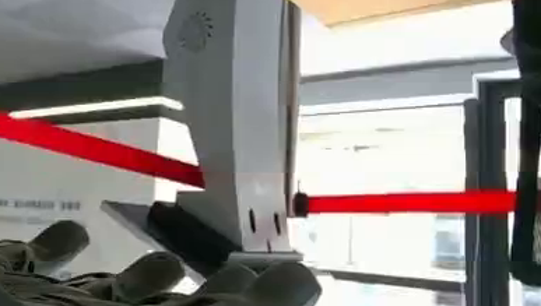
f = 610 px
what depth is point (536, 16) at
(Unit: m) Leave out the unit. 0.536
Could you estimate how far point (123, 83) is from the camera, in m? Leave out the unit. 3.513
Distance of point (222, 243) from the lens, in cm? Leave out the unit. 122.8
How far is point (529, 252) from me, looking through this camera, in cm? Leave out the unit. 97.4
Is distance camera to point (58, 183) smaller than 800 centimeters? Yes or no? yes
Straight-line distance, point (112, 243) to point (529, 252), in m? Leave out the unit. 2.708
